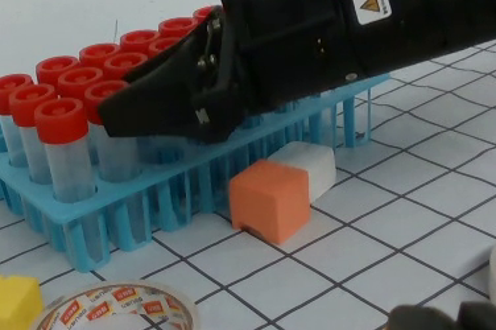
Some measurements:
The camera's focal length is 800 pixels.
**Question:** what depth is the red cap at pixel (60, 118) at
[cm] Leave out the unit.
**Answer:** 45

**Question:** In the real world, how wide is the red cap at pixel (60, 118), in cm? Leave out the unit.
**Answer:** 3

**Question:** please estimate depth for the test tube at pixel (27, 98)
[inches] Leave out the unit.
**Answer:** 19

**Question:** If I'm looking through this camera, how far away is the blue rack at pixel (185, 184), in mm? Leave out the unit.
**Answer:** 516

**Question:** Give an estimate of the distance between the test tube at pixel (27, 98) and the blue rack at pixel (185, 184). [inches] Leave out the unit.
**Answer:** 5

